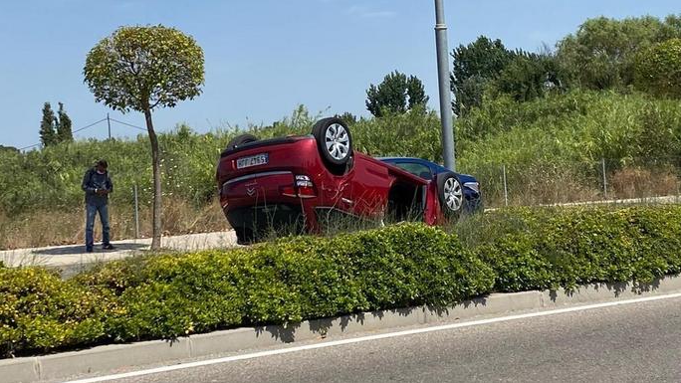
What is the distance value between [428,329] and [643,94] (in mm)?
25392

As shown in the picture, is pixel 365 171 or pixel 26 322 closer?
pixel 26 322

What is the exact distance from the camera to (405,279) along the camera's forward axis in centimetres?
739

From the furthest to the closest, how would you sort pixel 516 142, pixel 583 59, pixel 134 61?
pixel 583 59, pixel 516 142, pixel 134 61

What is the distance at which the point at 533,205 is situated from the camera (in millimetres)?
10728

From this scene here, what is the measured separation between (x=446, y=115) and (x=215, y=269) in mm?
6134

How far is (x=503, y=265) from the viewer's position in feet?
26.1

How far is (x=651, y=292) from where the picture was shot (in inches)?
336

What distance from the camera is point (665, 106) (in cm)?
2563

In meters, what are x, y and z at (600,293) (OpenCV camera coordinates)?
(2.97, 1.17, 8.33)

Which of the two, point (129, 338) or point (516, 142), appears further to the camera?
point (516, 142)

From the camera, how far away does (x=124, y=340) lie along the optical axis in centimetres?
622

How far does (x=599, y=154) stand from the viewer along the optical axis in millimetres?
24365

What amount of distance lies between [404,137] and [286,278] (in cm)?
2354

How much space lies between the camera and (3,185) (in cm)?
2270

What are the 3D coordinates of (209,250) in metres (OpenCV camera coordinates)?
(-1.35, 0.61, 7.55)

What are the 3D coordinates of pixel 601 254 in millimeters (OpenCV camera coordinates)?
(3014, 723, 8416)

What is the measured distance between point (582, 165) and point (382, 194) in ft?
47.6

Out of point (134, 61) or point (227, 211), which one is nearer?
point (227, 211)

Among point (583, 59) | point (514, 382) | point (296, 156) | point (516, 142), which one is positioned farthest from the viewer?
point (583, 59)

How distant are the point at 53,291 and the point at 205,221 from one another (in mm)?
11237

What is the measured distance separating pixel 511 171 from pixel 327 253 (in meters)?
15.1

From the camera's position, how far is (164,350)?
622 cm
